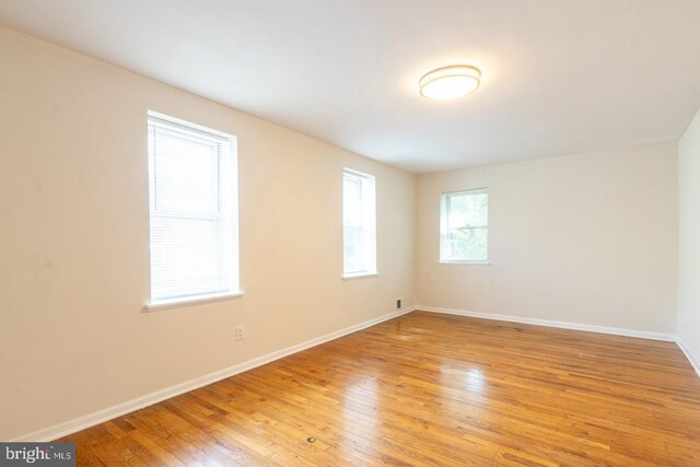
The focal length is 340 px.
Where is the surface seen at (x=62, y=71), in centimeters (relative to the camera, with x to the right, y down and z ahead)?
(-182, -103, 218)

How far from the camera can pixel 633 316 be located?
14.2 feet

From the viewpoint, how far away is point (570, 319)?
475 centimetres

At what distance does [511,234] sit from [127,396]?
5004mm

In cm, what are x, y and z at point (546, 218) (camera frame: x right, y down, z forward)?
(281, -22, 491)

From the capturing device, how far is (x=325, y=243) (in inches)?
166

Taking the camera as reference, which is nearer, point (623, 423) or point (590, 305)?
point (623, 423)

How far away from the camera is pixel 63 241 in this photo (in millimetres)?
2162

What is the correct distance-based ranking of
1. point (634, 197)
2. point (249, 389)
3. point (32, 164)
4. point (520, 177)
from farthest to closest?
point (520, 177) → point (634, 197) → point (249, 389) → point (32, 164)

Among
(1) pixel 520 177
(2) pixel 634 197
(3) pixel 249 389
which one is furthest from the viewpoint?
(1) pixel 520 177

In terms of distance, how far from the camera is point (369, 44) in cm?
213

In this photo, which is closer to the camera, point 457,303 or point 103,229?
point 103,229

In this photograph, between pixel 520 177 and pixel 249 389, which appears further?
pixel 520 177

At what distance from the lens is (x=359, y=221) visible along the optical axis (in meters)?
5.04

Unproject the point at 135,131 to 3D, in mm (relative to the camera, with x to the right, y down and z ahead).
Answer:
(-1566, -741, 2504)

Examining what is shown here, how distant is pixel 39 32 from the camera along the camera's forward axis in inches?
79.4

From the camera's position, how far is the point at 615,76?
2504mm

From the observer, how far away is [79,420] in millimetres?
2191

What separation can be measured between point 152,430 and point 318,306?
215cm

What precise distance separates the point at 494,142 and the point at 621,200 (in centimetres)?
185

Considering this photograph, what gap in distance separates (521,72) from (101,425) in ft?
12.3

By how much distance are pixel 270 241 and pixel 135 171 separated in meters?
1.37

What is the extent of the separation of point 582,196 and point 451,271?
7.09 feet
